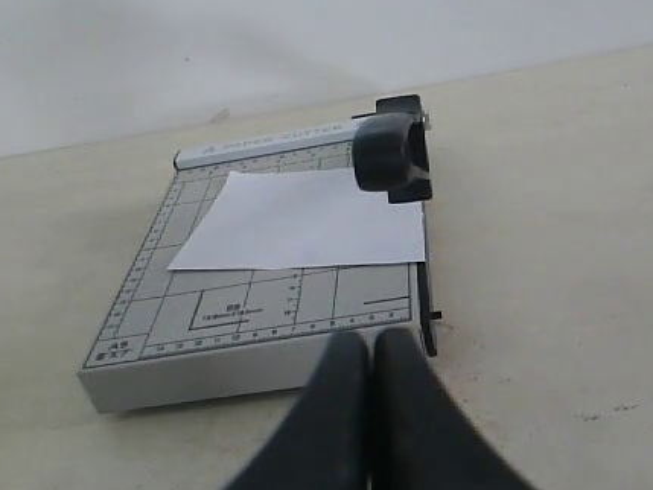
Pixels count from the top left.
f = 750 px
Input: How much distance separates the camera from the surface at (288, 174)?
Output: 51.9 cm.
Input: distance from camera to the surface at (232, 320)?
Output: 40.4 cm.
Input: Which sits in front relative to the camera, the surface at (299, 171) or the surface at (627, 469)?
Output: The surface at (627, 469).
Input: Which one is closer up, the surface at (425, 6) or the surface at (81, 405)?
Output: The surface at (81, 405).
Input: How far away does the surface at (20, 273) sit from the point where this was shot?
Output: 57.6 cm.
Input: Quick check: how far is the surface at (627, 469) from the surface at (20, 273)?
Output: 44.2 cm.
